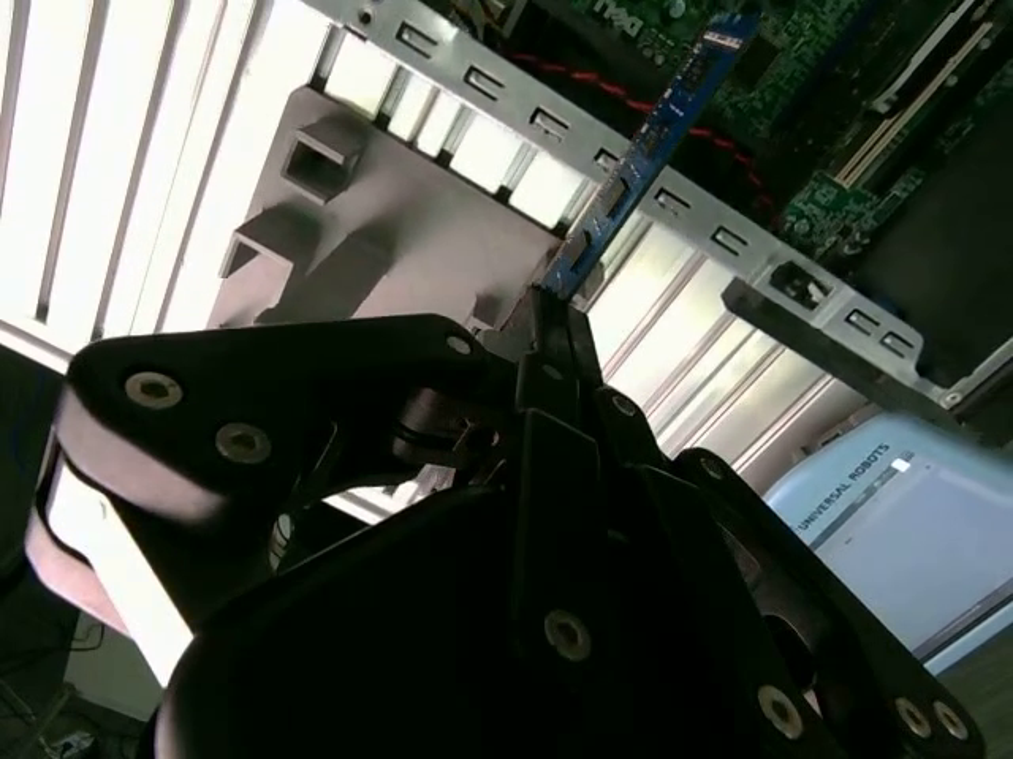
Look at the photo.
The grey holder block at (x=325, y=151) is approximately four centimetres in width.
The distance between the lens and the grey holder block at (x=325, y=151) is thirty-two centimetres.
From the grey holder block at (x=325, y=151) to the evenly motherboard at (x=852, y=95) it is twenty-four centimetres.
